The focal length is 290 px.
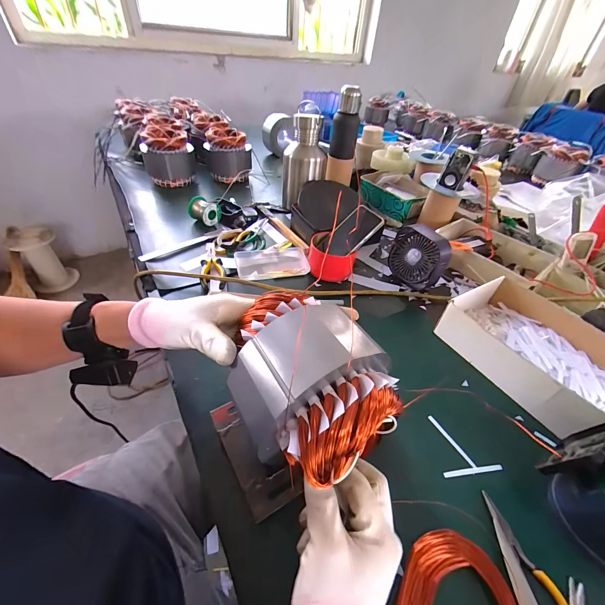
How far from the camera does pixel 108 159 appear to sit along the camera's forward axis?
3.472 ft

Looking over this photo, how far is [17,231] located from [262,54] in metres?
1.677

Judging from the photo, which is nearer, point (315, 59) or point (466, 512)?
point (466, 512)

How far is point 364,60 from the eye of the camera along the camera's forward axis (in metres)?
2.238

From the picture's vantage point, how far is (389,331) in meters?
0.552

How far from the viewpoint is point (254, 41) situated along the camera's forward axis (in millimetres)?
1657

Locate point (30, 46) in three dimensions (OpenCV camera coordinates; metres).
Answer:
(-1.259, -1.185, 1.340)

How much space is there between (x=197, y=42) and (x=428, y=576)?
2126 mm

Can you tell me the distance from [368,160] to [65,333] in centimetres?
116.4

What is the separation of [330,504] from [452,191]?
77.6cm

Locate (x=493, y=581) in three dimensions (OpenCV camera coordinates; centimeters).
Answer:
(18.5, 26.9, 28.0)

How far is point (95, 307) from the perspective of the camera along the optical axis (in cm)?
32.9

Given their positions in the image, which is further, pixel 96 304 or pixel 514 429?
pixel 514 429

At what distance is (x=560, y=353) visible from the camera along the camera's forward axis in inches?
18.94

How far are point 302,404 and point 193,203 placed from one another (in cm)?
67.5

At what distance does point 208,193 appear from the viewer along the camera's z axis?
1.023 meters

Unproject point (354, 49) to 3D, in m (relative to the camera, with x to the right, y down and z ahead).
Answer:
(0.372, -1.802, 2.060)

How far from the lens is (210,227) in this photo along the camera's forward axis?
0.757 meters

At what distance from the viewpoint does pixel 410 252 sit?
2.043 feet

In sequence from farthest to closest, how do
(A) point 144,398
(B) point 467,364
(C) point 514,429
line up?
(A) point 144,398, (B) point 467,364, (C) point 514,429

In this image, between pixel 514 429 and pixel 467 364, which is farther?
pixel 467 364

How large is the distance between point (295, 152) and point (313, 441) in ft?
2.518

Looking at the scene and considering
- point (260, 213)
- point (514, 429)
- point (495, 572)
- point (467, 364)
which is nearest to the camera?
point (495, 572)
